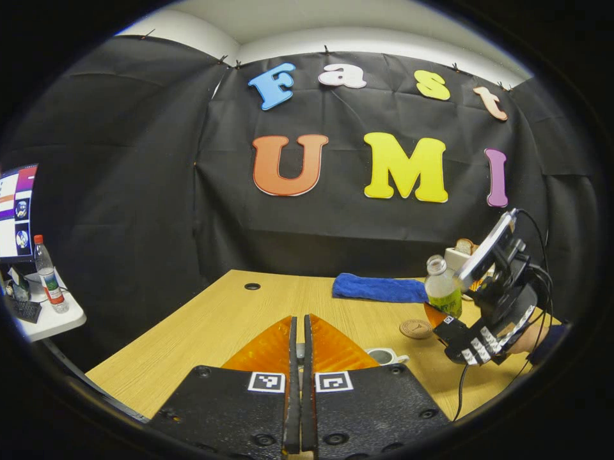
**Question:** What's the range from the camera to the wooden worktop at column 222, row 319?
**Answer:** That's 40.7 cm.

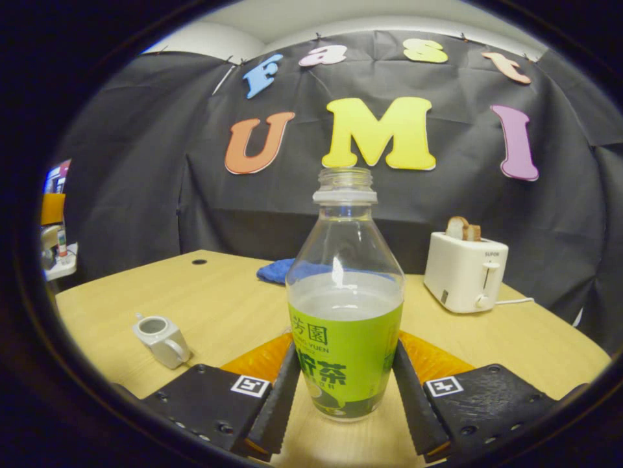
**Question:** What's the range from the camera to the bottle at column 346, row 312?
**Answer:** That's 8.7 cm.

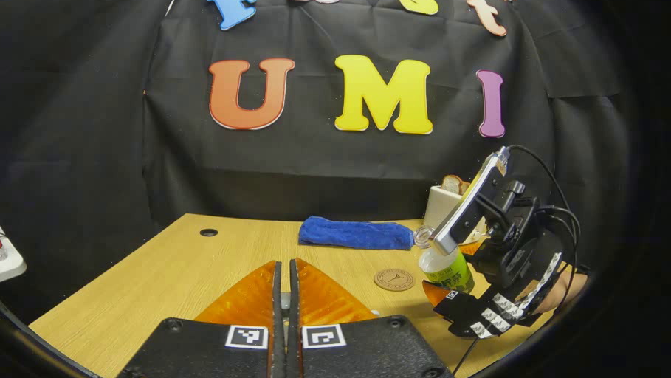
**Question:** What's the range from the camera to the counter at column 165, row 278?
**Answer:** That's 33.8 cm.

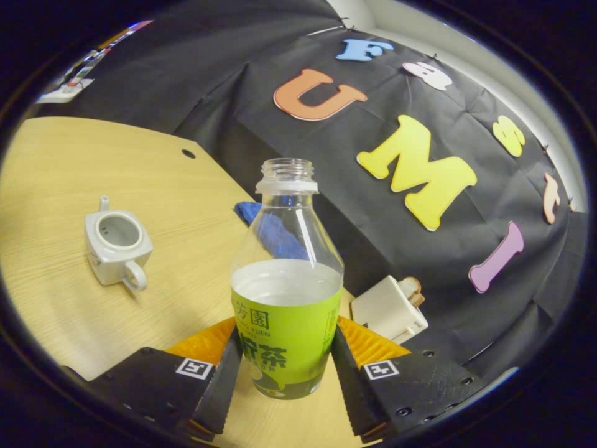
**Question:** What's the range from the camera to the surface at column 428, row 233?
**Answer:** That's 52.9 cm.

